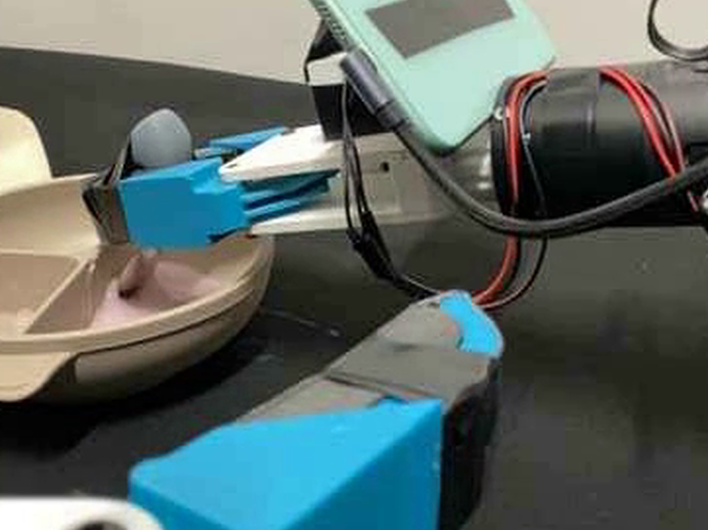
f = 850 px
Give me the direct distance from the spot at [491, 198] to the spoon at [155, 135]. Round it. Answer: 15 cm
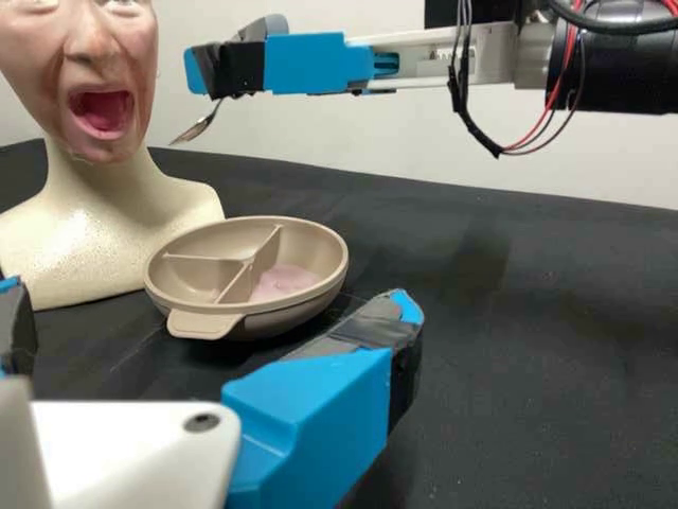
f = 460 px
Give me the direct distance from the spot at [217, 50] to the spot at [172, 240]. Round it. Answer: 17 cm
